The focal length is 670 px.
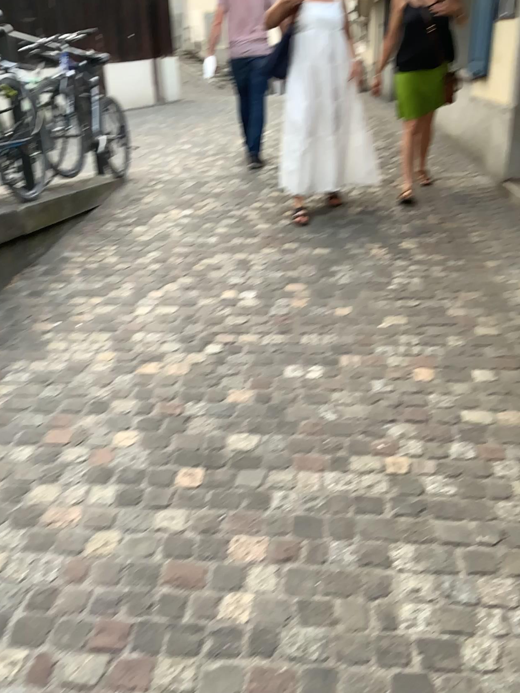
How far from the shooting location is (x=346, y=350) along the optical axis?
2867mm

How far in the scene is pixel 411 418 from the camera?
240 cm

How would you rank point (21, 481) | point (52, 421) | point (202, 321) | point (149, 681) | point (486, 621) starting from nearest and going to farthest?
point (149, 681) < point (486, 621) < point (21, 481) < point (52, 421) < point (202, 321)

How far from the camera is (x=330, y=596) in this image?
1713 millimetres

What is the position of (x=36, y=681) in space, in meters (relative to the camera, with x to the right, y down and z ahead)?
(-0.51, 0.76, 1.53)

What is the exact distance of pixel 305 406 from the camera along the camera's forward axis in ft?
8.20

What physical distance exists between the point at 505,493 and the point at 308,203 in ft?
9.85

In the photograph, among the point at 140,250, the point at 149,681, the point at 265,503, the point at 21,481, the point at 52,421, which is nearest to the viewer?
the point at 149,681

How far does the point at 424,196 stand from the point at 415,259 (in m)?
1.23

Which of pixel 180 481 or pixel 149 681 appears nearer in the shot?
pixel 149 681

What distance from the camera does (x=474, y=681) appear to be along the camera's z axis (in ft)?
4.87

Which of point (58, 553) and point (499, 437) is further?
point (499, 437)

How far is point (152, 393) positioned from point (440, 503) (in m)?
1.19

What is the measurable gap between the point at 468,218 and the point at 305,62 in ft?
4.82

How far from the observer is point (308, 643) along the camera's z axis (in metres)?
1.59

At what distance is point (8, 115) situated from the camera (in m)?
4.13

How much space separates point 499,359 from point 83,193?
3262 millimetres

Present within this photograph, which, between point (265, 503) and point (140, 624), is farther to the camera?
point (265, 503)

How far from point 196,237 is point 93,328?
1.36m

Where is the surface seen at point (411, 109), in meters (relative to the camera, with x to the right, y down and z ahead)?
(1.08, -1.68, 4.72)

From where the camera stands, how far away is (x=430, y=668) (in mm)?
1518

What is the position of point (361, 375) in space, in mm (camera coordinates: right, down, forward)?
(410, 115, 2680)

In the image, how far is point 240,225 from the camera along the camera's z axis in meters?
4.52
